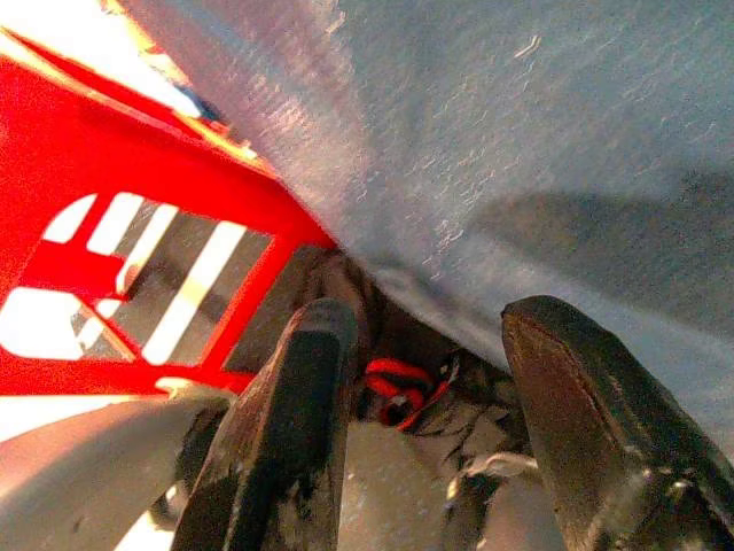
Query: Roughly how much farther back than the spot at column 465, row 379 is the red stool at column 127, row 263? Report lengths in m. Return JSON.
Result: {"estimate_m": 0.303}
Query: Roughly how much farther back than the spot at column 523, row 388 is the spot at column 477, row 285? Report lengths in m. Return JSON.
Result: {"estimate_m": 0.102}
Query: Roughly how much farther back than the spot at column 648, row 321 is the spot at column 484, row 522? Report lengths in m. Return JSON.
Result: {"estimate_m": 0.134}
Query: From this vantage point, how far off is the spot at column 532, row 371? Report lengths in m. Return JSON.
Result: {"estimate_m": 0.088}
